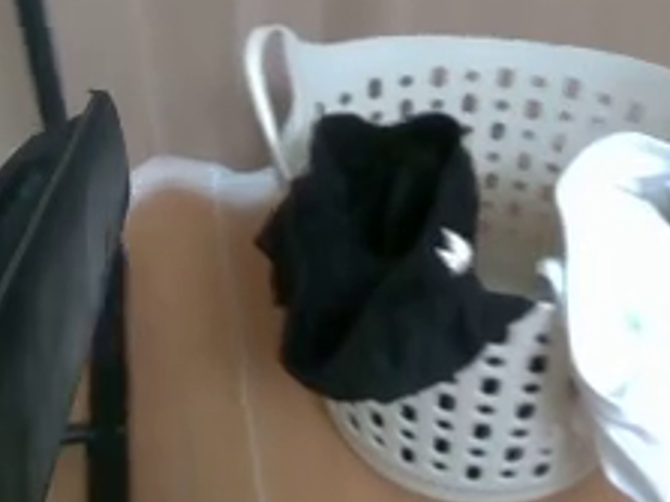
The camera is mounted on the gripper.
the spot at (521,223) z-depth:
1108 millimeters
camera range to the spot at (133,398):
1070 millimeters
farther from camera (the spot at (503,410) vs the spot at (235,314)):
The spot at (235,314)
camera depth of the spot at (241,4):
1148 millimeters
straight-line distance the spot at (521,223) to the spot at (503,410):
343 millimeters
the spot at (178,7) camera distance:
1139 millimeters
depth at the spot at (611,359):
667 millimeters
